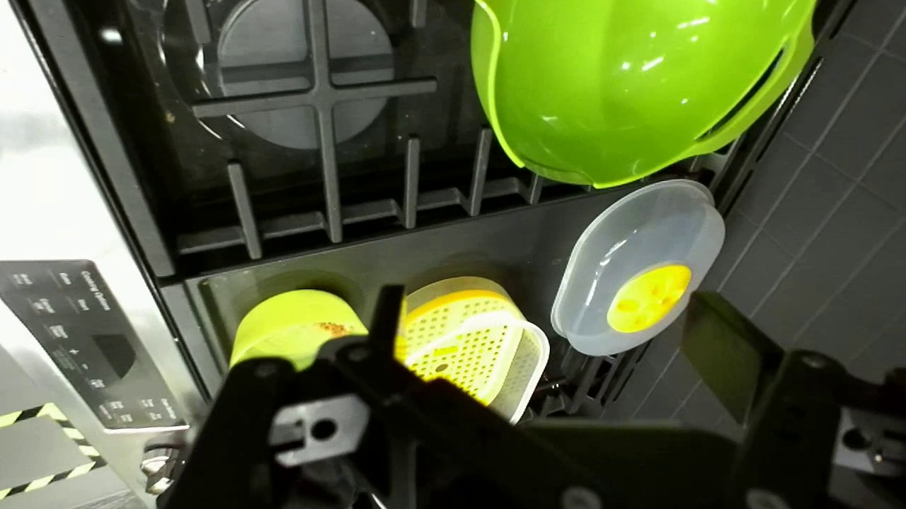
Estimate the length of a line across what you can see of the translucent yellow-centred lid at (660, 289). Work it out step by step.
Real size ≈ 10.0 cm
Opposite edges: (609, 323), (690, 271)
Size in the image = sqrt((690 - 609)^2 + (323 - 271)^2) = 96 px
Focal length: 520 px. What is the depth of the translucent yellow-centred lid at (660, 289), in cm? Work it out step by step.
Depth = focal length * real size / size in the image = 520 * 10.0 / 96 = 54.2 cm
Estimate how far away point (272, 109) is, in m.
0.33
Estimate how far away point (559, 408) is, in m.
0.83
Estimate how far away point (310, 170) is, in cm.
40.4
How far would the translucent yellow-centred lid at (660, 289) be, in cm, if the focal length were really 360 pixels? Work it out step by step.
Depth = focal length * real size / size in the image = 360 * 10.0 / 96 = 37.5 cm
